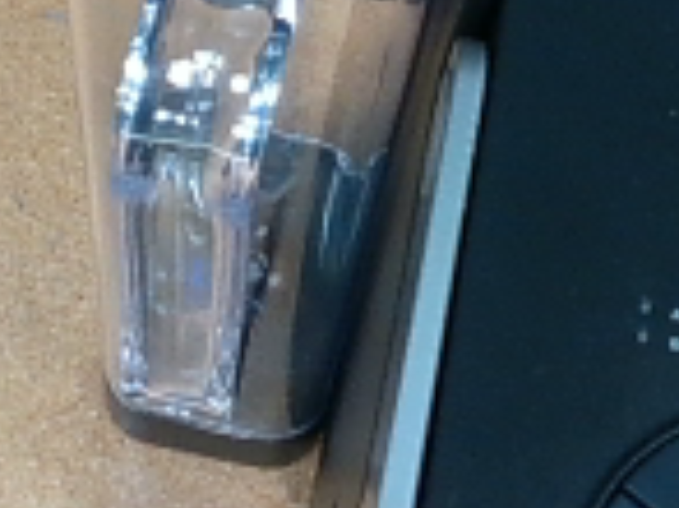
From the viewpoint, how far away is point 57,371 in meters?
0.511

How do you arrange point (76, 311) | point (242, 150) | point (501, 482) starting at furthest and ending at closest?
point (76, 311) → point (242, 150) → point (501, 482)

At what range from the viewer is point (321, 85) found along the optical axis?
28.5 centimetres

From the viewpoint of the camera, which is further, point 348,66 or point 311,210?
point 311,210

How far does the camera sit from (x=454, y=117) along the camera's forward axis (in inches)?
8.45

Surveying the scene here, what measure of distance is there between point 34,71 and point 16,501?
0.174 meters

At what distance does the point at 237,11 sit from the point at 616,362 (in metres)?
0.101

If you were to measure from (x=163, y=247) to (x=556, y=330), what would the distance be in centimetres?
10.3

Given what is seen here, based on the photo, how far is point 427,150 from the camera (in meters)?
0.240

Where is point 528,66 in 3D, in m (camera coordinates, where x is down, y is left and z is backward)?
(-0.029, -0.030, -0.220)

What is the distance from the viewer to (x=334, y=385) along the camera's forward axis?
0.446 metres

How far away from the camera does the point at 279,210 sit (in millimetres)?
332

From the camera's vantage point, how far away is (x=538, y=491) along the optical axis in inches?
7.37

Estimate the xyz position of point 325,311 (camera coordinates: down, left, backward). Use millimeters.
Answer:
(16, 4, -399)

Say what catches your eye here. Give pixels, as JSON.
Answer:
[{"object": "clear water tank", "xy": [233, 163]}]

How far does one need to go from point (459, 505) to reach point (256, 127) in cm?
9.1

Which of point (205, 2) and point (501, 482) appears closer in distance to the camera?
point (501, 482)

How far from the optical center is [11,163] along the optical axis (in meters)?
0.547
